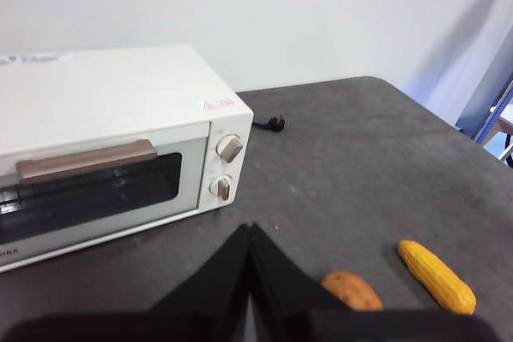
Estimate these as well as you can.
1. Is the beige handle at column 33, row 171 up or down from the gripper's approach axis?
Down.
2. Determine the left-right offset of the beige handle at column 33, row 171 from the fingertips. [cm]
Left by 20.7 cm.
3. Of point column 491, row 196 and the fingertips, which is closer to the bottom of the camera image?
The fingertips.
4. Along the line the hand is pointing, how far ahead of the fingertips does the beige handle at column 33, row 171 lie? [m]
0.241 m.
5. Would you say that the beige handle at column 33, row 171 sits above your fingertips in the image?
Yes.
